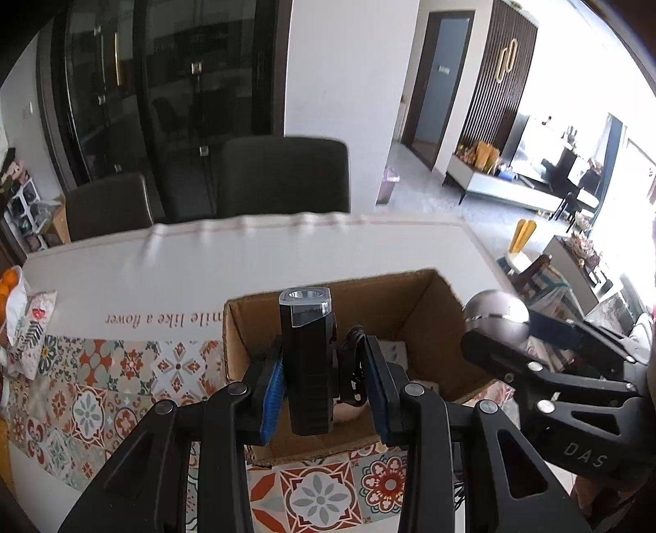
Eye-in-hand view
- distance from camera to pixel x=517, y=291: 53 cm.
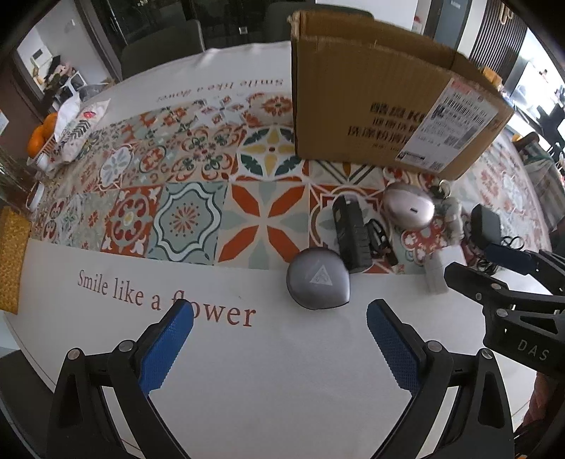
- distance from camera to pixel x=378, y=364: 17 cm.
